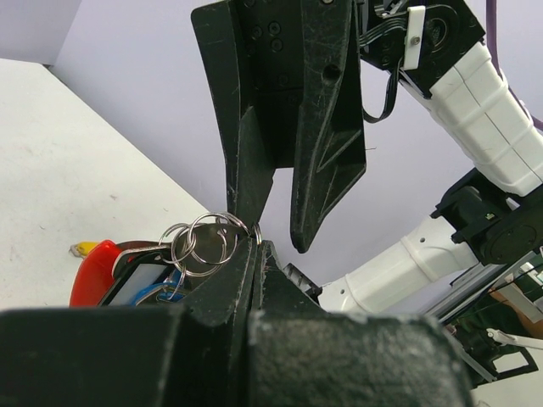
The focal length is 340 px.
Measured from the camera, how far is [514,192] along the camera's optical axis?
0.35 meters

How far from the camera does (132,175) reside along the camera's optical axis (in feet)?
2.15

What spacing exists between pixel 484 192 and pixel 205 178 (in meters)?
0.56

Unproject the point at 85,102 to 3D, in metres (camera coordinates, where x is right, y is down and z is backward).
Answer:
(-0.441, -0.251, -0.789)

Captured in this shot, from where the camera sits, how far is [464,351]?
1.20 metres

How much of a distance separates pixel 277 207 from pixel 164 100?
34.9 cm

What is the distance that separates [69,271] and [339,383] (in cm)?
47.1

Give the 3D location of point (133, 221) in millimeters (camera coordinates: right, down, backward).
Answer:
(-230, 24, -562)

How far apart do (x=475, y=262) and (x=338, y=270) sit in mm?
402

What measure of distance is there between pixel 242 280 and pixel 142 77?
0.77m

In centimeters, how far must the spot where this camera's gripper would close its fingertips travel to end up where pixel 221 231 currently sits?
1.8

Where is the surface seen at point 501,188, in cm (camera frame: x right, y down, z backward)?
(24.9, -2.0, -35.6)

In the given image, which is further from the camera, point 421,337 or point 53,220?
point 53,220

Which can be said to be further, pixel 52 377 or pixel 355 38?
pixel 355 38

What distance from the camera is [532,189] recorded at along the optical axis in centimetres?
33.4

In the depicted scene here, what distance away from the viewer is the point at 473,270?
2.197 feet

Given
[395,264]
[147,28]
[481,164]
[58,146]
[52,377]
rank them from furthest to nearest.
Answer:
[147,28], [58,146], [395,264], [481,164], [52,377]

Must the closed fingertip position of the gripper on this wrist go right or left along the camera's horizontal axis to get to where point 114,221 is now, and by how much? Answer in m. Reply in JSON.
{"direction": "left", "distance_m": 0.244}

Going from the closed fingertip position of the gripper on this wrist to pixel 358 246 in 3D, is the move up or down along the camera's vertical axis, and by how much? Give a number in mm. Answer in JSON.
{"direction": "down", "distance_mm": 70}

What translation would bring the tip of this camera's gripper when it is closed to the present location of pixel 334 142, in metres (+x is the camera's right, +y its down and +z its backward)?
(0.040, -0.052, -0.029)

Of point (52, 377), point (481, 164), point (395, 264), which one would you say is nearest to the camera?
point (52, 377)

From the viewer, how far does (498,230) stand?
0.35 m

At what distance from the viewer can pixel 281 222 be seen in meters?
0.77

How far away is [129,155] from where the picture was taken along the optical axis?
70.0cm

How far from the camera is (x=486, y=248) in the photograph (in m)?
0.36

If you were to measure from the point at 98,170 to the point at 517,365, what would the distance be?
1.60 meters

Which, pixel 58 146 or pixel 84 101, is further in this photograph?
pixel 84 101
